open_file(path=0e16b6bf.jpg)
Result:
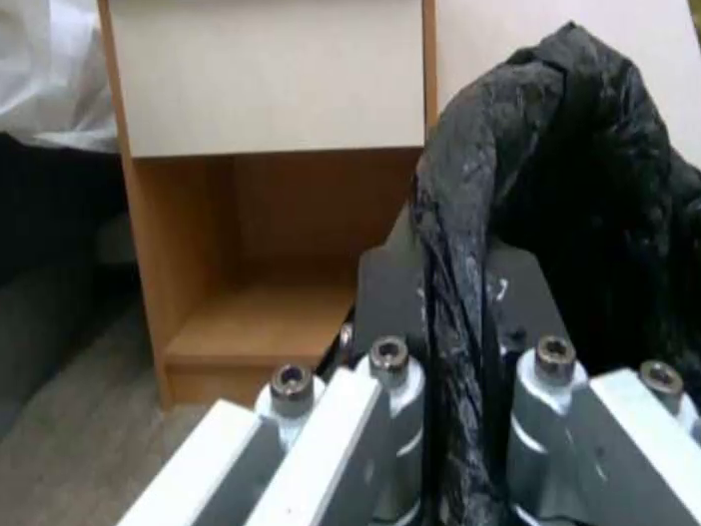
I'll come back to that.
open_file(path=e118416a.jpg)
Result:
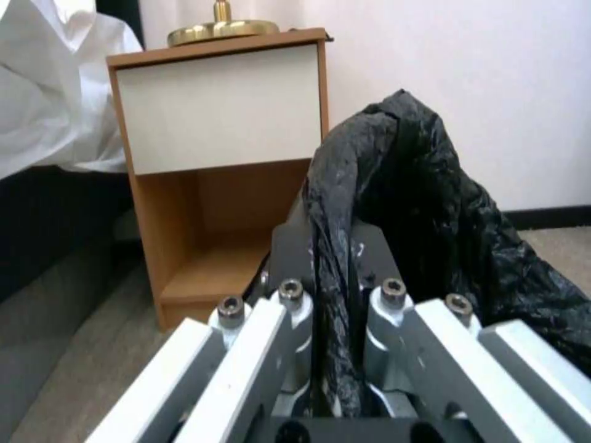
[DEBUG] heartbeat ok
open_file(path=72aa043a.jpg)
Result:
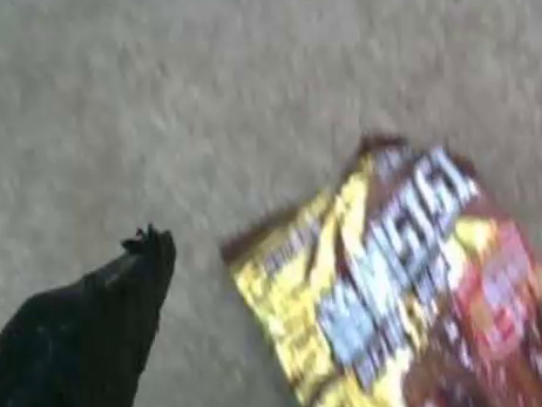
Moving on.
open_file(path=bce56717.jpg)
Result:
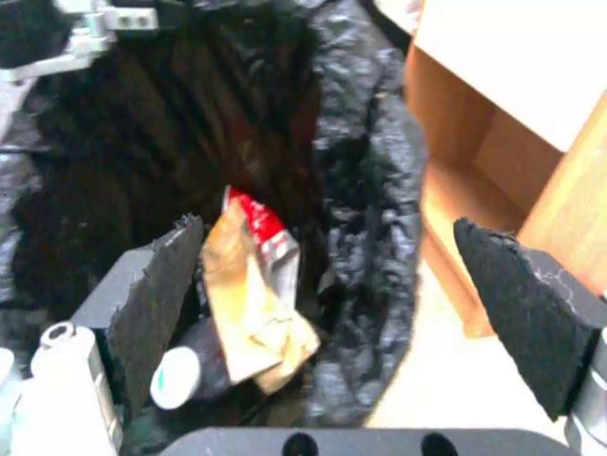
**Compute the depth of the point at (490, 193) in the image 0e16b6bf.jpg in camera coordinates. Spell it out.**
twelve centimetres

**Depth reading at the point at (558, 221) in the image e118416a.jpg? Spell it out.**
eighty-five centimetres

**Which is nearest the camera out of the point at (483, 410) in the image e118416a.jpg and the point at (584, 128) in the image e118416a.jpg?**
the point at (483, 410) in the image e118416a.jpg

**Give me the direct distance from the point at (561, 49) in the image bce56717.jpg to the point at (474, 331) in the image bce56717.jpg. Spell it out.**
thirty-three centimetres

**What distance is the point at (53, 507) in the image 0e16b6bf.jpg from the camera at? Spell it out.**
fifty-eight centimetres

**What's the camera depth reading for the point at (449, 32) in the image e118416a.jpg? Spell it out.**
seventy-five centimetres

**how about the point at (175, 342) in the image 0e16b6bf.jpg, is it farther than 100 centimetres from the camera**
no

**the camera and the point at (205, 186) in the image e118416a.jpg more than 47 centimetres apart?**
yes

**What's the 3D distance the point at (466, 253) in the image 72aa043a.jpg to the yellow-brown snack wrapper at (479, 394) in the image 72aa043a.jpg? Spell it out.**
three centimetres

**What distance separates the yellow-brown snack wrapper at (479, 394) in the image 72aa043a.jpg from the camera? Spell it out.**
fourteen centimetres

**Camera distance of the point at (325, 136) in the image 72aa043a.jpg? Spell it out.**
nineteen centimetres

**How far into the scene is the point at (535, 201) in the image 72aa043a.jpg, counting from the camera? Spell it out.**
seventeen centimetres

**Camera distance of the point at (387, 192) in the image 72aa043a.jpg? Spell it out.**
seventeen centimetres

